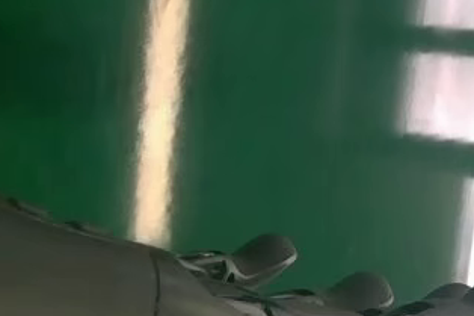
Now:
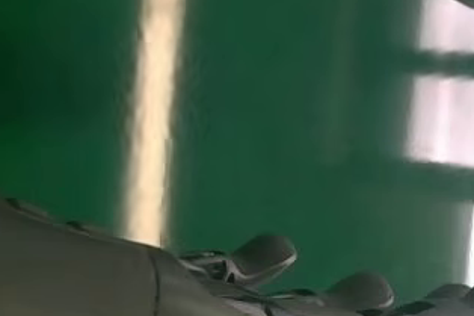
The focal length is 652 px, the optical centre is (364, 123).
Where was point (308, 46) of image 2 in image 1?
[332, 20]
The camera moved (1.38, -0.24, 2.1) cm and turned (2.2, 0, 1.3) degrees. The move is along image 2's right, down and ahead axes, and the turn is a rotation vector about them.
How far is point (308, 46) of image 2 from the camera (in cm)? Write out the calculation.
In image 1: (332, 20)
Lens distortion: small
Corrected for the turn = (332, 20) rotated by (-2.2, 0, -1.3) degrees = (330, 46)
Parallax in x = 330 − 308 = 22 px
Pixels from centre = 330 − 364 = -34 px
Depth = (focal length × move right − pixels from centre × move ahead) / parallax = (652 × 1.38 − (-34) × 2.1) / 22 = (899.76 − (-71.4)) / 22 = 971.16 / 22 = 44.1 cm
